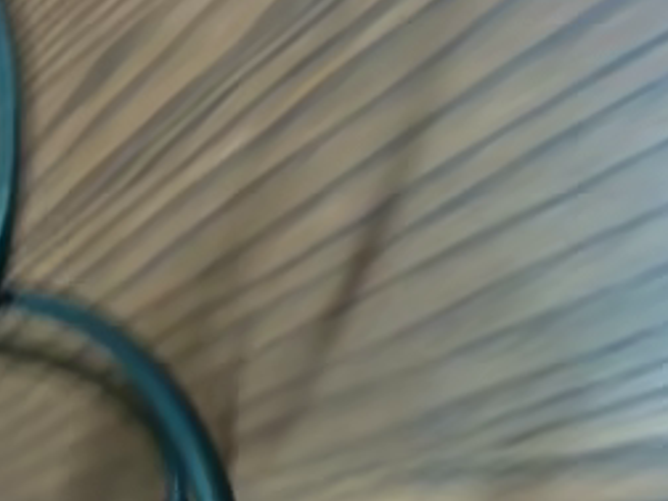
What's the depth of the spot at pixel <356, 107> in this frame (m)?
0.173 m
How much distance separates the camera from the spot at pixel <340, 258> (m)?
0.171 m
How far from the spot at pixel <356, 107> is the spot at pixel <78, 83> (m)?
0.088 m
